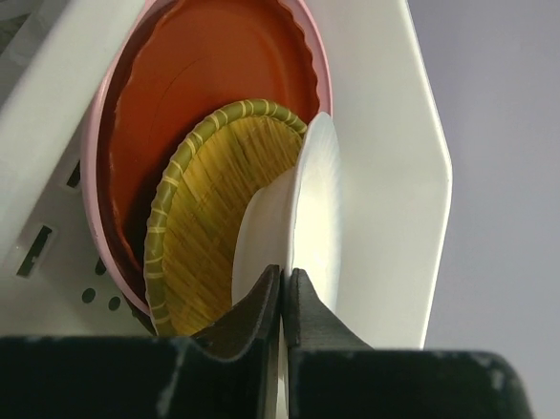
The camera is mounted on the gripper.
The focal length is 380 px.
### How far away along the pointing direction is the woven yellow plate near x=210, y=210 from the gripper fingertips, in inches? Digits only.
2.0

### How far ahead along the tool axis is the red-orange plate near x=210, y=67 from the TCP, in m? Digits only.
0.099

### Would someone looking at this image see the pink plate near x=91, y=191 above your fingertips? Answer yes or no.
Yes.

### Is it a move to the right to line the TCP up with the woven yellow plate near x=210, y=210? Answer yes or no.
No.

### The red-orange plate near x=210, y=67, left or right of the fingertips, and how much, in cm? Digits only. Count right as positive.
-4.2

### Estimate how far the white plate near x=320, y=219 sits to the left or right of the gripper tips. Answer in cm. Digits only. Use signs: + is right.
+1.6

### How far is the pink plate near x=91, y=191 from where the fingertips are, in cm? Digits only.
8.1

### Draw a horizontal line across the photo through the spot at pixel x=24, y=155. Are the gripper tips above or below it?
Below.

